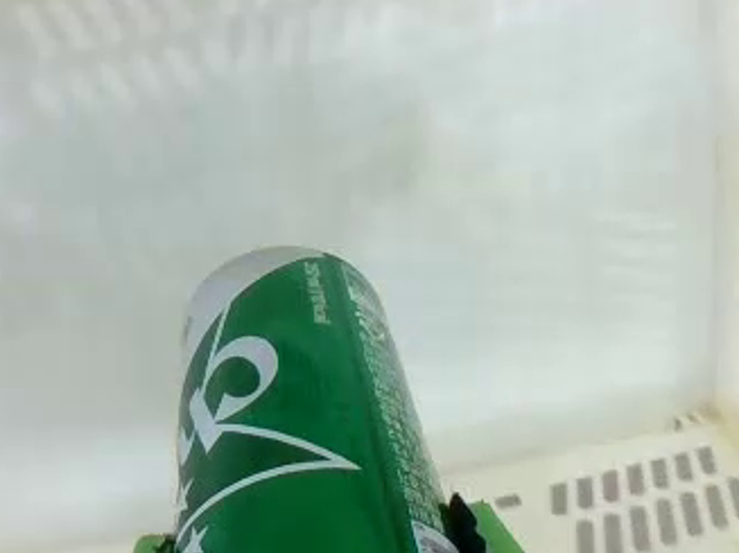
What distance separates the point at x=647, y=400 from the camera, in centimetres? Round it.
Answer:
34 cm
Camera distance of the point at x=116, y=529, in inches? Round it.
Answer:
13 in
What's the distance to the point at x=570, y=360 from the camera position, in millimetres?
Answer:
324 mm
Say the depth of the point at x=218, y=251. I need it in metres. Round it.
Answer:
0.29 m
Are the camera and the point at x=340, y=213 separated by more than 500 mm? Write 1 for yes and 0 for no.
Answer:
0
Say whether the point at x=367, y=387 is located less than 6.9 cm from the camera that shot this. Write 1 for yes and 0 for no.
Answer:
0
